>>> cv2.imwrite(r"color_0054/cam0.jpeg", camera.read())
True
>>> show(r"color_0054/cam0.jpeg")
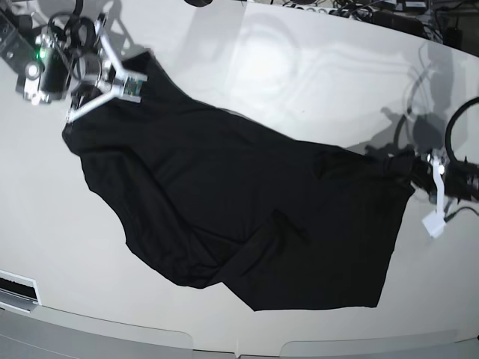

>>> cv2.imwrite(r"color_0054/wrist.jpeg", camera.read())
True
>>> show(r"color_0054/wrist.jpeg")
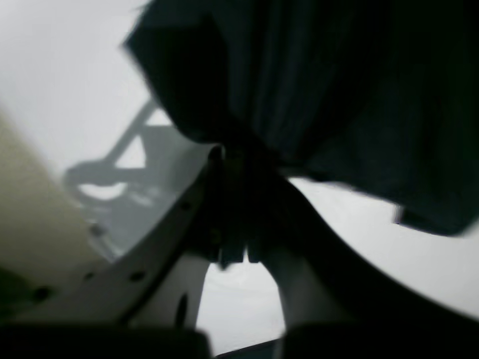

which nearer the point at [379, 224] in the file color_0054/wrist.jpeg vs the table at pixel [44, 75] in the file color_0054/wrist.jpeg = The table at pixel [44, 75] in the file color_0054/wrist.jpeg
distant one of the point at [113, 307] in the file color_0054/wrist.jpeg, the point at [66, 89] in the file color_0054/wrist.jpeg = The point at [66, 89] in the file color_0054/wrist.jpeg
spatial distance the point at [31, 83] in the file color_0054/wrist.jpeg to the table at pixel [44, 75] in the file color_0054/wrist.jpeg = 1 cm
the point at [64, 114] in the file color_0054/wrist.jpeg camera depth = 18 cm
